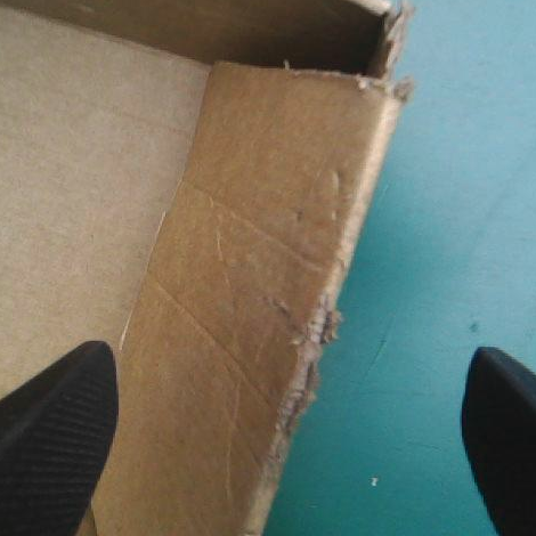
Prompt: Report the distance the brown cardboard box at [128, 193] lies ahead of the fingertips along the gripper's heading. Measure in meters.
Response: Around 0.129 m to go.

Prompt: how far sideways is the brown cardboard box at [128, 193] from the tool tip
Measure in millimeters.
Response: From here, 69 mm to the left.

